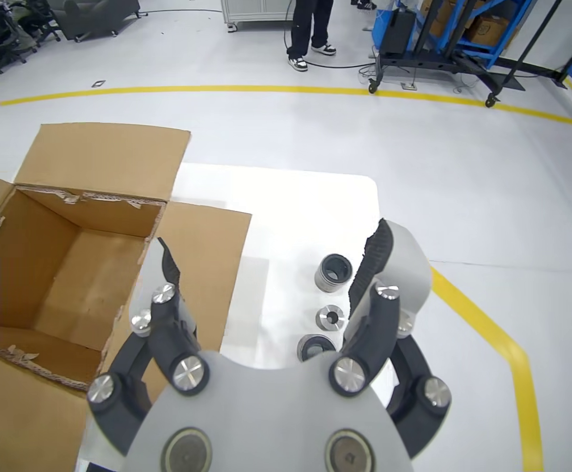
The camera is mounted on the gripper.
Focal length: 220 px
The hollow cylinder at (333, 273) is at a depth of 35.8 centimetres.
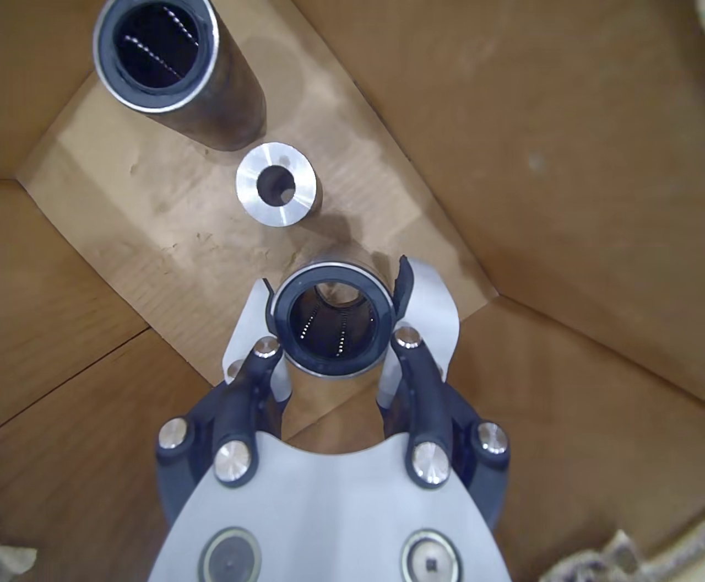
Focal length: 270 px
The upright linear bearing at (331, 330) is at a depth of 12.8 centimetres.
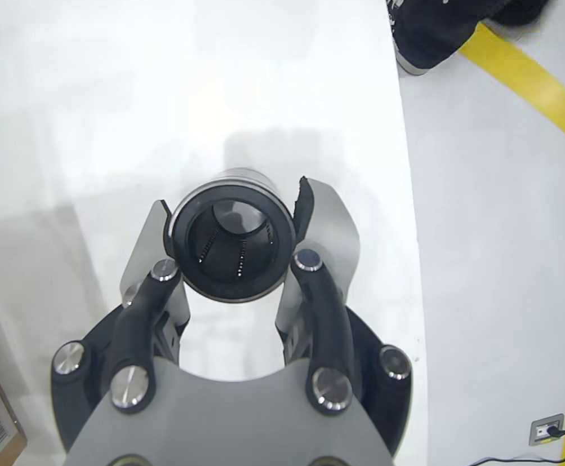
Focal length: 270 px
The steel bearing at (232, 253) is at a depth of 12.8 centimetres.
